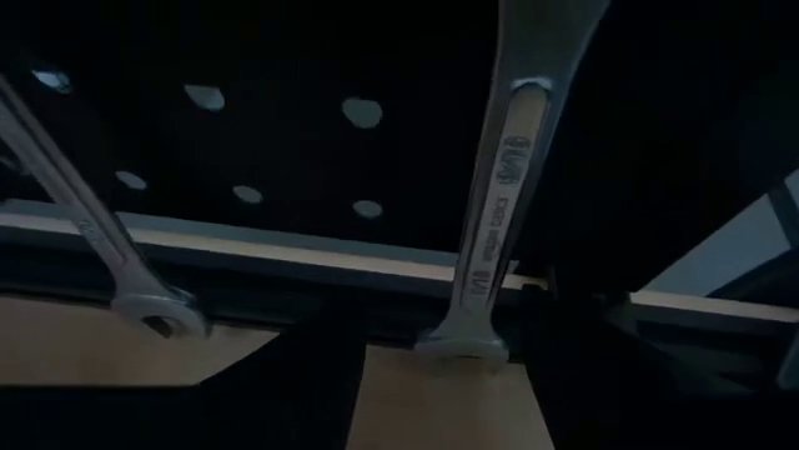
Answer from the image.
[request] Give me the fingertip distance to the silver wrench at (151, 304). Give it in centimeters. No need to be exact.
[reply] 9
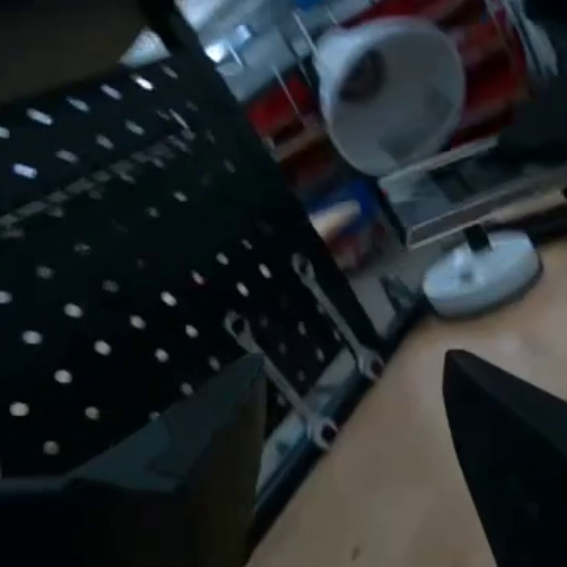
[request] Give me the fingertip distance to the wrench at (320, 426). Give it in centimeters. No need to be exact.
[reply] 34
